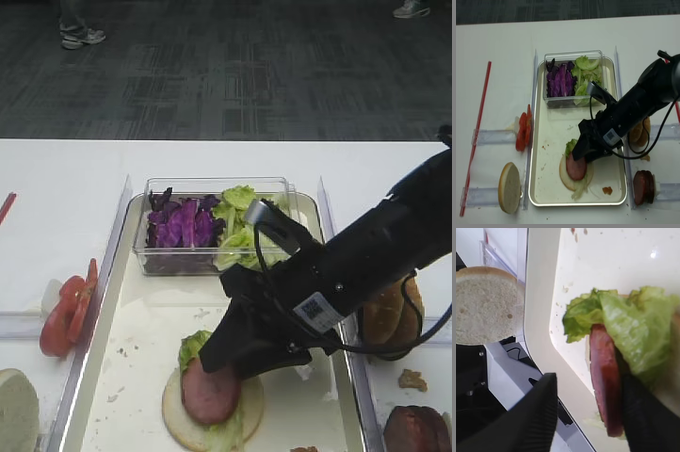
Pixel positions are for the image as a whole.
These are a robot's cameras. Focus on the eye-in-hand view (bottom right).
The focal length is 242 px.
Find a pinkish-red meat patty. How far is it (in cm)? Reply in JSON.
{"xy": [604, 383], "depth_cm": 11.4}
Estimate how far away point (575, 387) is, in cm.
22.1
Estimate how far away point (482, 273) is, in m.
0.223
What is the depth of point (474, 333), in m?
0.256
